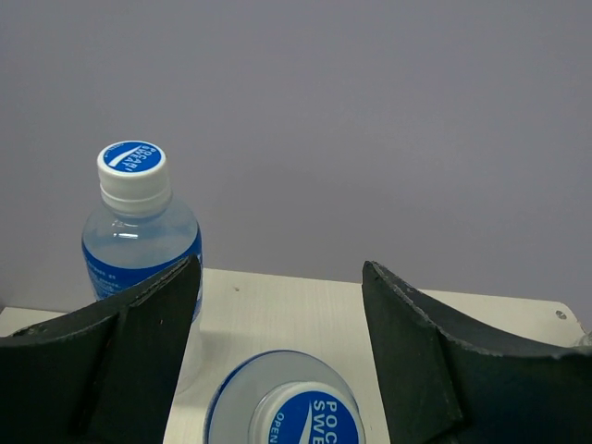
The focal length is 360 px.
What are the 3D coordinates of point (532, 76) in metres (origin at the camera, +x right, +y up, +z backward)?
(0.180, 0.112, -0.271)

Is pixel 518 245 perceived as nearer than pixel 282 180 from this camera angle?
No

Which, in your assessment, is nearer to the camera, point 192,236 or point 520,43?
point 192,236

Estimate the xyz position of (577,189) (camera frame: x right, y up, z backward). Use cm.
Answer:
(26.7, 3.3, -33.8)

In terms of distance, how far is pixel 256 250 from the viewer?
1.280 ft

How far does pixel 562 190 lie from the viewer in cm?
33.9

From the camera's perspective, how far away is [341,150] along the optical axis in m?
0.31

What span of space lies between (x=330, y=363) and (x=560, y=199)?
271 millimetres

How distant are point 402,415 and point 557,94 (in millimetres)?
296

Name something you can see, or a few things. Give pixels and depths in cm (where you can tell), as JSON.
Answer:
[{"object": "water bottle", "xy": [297, 417]}, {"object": "shelf", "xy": [277, 301], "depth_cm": 37.3}]

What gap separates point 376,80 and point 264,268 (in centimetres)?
23.0

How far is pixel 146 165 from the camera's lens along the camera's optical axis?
0.16 metres

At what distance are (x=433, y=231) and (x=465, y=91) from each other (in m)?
0.15

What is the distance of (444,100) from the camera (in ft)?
0.93

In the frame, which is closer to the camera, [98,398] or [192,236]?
[98,398]

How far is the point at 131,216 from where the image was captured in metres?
0.17

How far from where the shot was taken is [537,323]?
16.31 inches

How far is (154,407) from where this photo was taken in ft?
0.34
